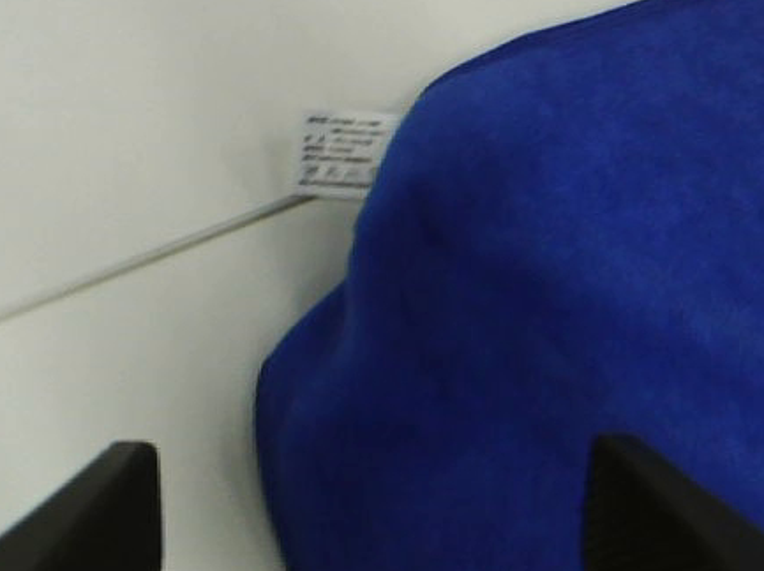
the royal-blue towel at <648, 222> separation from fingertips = 16.1 cm
